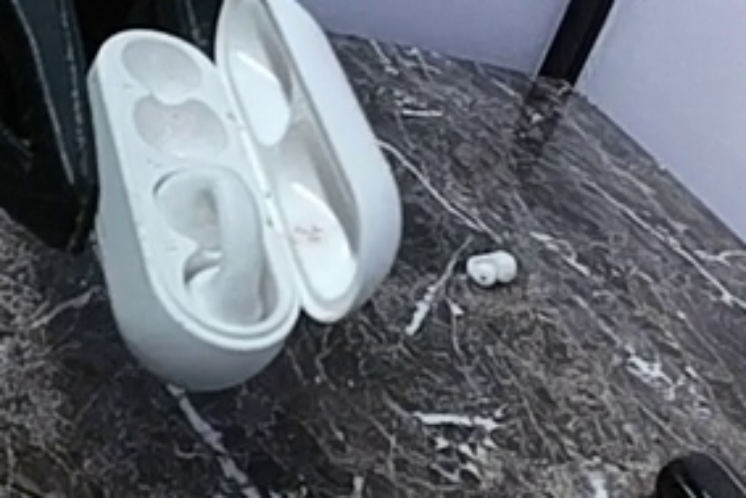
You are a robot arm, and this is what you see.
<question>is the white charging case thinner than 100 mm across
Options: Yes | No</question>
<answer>Yes</answer>
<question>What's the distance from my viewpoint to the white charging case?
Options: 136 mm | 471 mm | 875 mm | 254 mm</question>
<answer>136 mm</answer>
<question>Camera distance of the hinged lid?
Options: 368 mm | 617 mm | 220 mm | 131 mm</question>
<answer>131 mm</answer>
